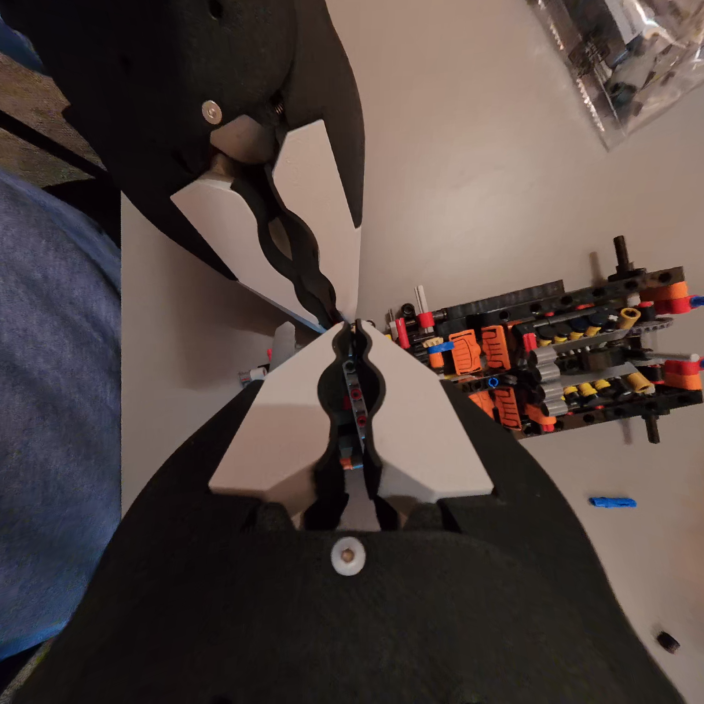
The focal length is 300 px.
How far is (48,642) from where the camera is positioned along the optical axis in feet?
2.05

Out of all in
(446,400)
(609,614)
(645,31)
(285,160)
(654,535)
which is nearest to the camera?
(609,614)

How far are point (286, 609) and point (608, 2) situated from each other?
0.28 meters

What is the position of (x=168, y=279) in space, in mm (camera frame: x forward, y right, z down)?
(200, -124, -49)

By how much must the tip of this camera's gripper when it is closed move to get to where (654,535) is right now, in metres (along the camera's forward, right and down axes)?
(0.035, 0.192, 0.131)

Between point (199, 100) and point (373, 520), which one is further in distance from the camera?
point (373, 520)

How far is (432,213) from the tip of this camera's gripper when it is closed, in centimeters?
9.2

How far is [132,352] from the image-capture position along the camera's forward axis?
206 millimetres

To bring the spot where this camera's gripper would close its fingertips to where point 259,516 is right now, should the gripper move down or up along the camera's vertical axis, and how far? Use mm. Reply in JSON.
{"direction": "down", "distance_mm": 48}

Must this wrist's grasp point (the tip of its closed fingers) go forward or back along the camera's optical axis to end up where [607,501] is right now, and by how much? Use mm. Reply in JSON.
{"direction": "forward", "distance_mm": 32}

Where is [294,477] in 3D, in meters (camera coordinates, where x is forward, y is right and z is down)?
(0.066, -0.013, 0.028)

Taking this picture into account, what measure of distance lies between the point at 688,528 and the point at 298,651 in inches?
10.72

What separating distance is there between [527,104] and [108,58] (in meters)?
0.20

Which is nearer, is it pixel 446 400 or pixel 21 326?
pixel 446 400

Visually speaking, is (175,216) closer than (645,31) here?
Yes

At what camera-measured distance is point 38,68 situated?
15.3cm

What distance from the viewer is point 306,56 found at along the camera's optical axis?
90mm

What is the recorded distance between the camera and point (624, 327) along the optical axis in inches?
5.93

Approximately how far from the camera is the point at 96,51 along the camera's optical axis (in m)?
0.08

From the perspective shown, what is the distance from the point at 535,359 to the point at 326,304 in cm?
11.7

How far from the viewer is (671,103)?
0.16 m

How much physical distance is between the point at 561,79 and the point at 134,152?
0.23 meters

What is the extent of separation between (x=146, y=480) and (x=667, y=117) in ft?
1.31

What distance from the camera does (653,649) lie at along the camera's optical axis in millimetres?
193

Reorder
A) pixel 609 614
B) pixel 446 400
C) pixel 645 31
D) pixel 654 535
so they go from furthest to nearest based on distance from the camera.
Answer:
pixel 654 535
pixel 645 31
pixel 446 400
pixel 609 614

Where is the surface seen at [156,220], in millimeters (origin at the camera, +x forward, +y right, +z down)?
(116, -77, -52)

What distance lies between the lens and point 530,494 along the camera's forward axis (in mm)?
63
